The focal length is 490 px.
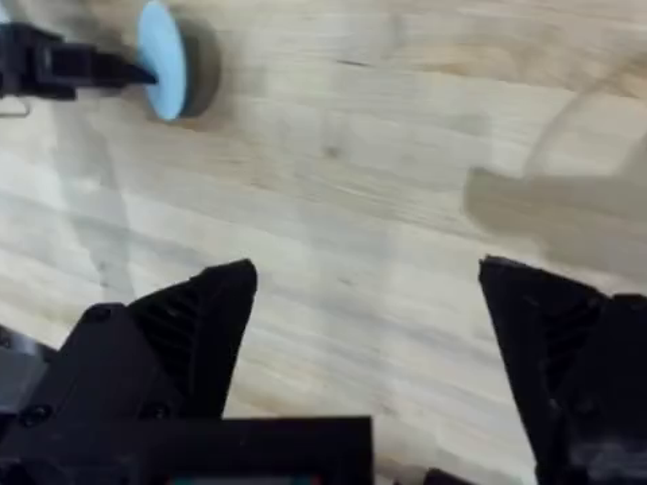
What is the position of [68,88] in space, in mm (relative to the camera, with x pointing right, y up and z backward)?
(-262, 160, -529)

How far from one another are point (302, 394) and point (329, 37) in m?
0.38

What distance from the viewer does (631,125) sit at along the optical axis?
0.35m

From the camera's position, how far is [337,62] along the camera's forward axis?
0.45m

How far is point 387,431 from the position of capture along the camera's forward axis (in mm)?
519

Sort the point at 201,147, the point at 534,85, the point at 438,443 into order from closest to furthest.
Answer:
the point at 534,85, the point at 438,443, the point at 201,147

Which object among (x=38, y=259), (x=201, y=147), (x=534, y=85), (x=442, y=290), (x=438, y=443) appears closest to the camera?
(x=534, y=85)

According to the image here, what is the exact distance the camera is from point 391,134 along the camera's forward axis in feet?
1.46

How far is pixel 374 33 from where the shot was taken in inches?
16.99

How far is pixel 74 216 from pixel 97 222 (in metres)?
0.04

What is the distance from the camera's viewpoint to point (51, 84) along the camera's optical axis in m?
0.50

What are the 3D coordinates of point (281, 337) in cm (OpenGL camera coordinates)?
(-4.7, -10.6, -55.9)

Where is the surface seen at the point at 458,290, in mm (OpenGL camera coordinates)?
(125, -44, -447)

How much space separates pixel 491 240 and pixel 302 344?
238 millimetres

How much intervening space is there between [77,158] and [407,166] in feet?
1.43

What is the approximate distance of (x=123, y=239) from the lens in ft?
2.10

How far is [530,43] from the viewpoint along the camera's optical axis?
0.37 metres

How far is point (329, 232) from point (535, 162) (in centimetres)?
20.6

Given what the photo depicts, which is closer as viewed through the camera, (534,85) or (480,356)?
(534,85)

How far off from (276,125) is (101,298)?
1.204ft

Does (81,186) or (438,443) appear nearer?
(438,443)

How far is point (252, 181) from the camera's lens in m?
0.53

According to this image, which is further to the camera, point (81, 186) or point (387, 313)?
point (81, 186)
